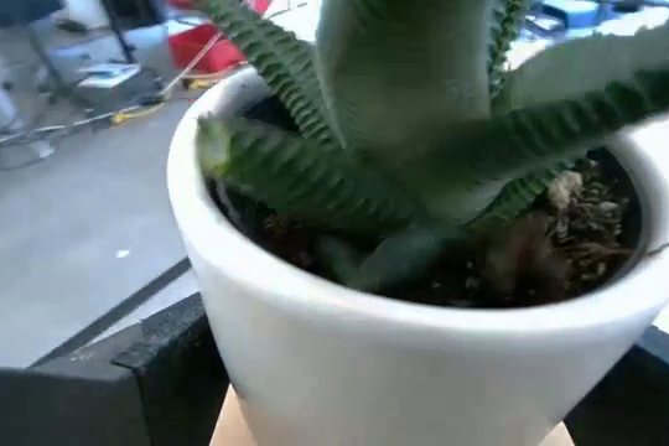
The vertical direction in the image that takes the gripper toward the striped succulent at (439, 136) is up.
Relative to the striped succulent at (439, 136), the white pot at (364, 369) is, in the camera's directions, 1.2 cm to the left, 3.4 cm down and 0.7 cm back.
